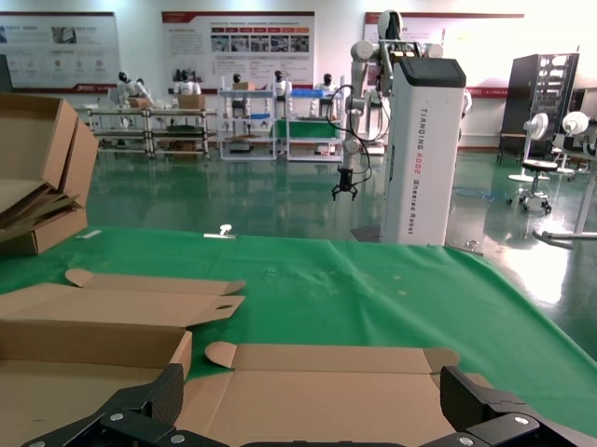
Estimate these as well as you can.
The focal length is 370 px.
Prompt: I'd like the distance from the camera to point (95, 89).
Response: 5.79 meters

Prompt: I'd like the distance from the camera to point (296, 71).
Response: 5.76 meters

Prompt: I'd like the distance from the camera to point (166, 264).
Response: 0.69 meters

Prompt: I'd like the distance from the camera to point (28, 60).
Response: 5.66 meters

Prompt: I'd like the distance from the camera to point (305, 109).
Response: 5.52 meters

